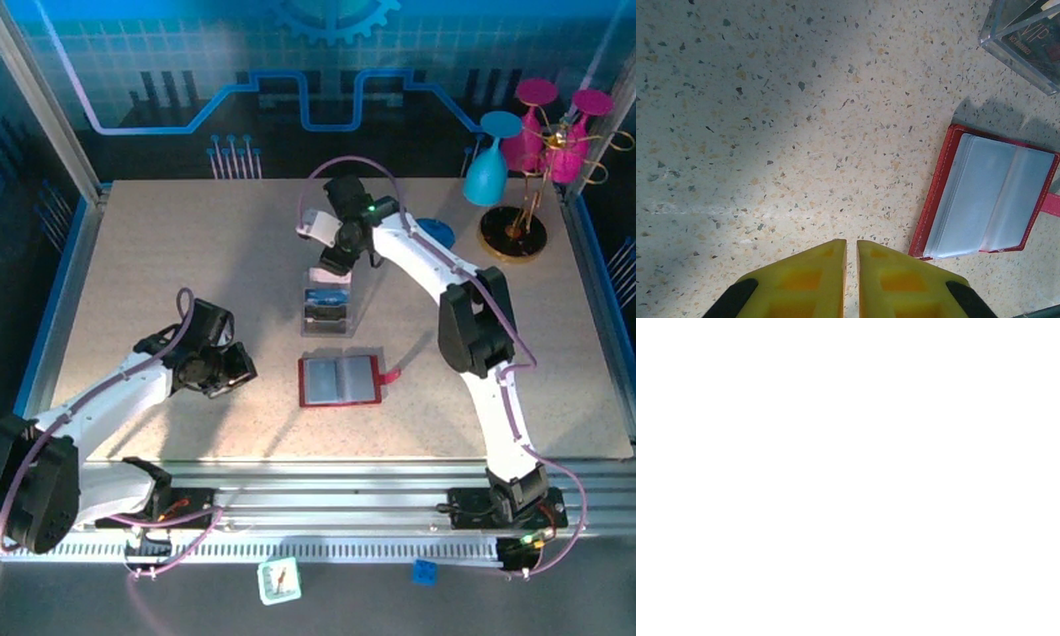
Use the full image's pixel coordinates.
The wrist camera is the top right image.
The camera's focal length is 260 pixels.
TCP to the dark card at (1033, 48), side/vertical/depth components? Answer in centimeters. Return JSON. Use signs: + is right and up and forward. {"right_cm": 11.9, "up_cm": 6.1, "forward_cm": 11.7}
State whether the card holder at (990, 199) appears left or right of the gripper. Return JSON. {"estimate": "right"}
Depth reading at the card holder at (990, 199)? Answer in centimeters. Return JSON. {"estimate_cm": 20.4}
